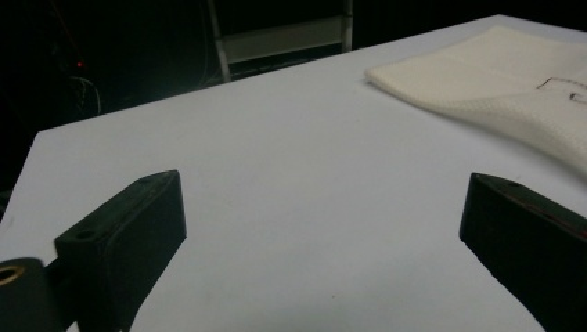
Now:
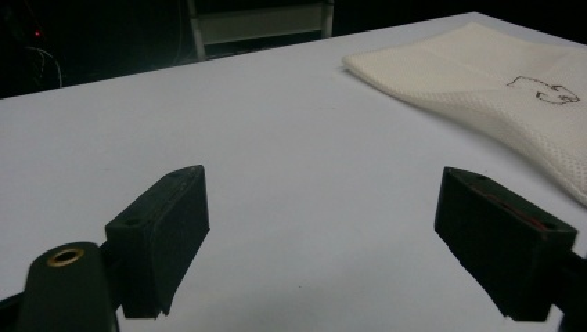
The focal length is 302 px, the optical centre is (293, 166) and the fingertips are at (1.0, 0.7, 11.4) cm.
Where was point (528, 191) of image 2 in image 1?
[568, 199]
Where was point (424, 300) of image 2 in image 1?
[457, 312]
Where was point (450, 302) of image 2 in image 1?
[485, 313]
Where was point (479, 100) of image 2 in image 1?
[507, 105]
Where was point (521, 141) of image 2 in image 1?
[555, 146]
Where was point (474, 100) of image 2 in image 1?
[501, 105]
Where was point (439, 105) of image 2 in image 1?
[465, 113]
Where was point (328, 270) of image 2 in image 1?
[353, 284]
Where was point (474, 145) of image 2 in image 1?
[504, 152]
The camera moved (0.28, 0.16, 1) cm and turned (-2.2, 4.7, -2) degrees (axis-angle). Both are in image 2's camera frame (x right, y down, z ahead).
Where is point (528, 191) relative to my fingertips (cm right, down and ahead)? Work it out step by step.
In image 1: (568, 199)
Lens distortion: small
Corrected for the turn = (568, 199) rotated by (2.2, -4.7, 2) degrees = (524, 194)
Parallax in x = 524 - 528 = -4 px, too small to triangulate
Depth by eye ~ 23.6 cm
Right of the camera ~ 18.6 cm
Down from the camera ~ 2.0 cm
Offset = (right, down, depth) - fingertips = (18.6, 2.0, 23.6) - (1.0, 0.7, 11.4) = (17.6, 1.3, 12.2) cm
Between the fingers? no
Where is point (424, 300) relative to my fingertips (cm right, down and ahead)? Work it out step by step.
In image 1: (457, 312)
Lens distortion: small
Corrected for the turn = (457, 312) rotated by (2.2, -4.7, 2) degrees = (419, 298)
Parallax in x = 419 - 424 = -5 px, too small to triangulate
Depth by eye ~ 17.4 cm
Right of the camera = (x - centre x) * depth / focal length = (424 - 293) * 17.4 / 302 = 7.5 cm
Down from the camera = (y - centre y) * depth / focal length = (300 - 166) * 17.4 / 302 = 7.7 cm
Offset = (right, down, depth) - fingertips = (7.5, 7.7, 17.4) - (1.0, 0.7, 11.4) = (6.5, 7.0, 6.0) cm
Between the fingers? no
